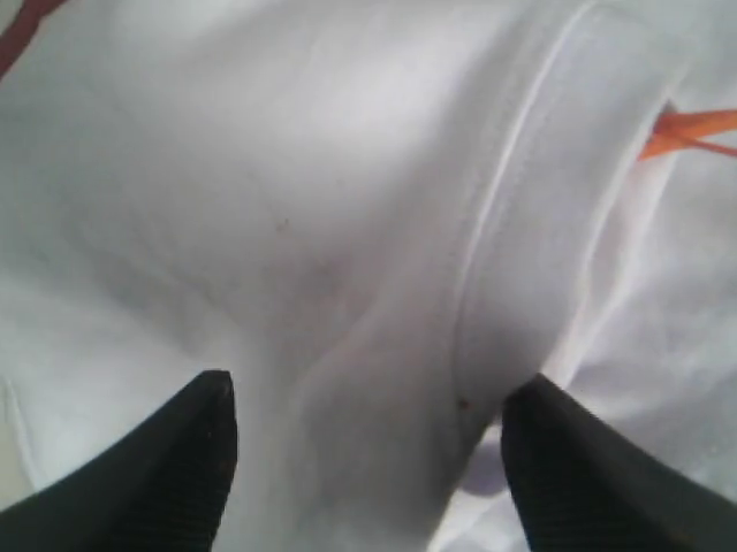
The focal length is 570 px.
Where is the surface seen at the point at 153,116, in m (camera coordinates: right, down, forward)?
(-0.062, -0.040, 0.167)

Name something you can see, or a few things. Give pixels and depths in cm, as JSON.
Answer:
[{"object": "orange tag", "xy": [691, 131], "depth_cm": 11.8}]

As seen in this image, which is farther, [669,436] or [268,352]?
[268,352]

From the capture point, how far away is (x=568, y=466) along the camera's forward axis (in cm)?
8.8

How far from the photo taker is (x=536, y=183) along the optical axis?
0.13 meters

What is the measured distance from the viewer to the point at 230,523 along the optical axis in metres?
0.17

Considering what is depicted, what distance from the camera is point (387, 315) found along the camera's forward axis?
0.15 meters

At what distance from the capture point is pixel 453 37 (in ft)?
0.45

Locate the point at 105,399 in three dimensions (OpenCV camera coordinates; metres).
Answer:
(-0.080, 0.045, 0.175)

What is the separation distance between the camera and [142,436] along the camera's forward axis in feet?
0.29

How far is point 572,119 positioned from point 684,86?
0.073 feet

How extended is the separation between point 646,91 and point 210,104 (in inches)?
4.41

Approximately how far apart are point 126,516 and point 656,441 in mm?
107

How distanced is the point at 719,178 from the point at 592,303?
0.117 ft

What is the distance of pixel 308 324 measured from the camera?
16.1cm

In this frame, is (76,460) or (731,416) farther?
(76,460)

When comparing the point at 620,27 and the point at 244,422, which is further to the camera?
the point at 244,422

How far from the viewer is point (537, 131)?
13.2 centimetres
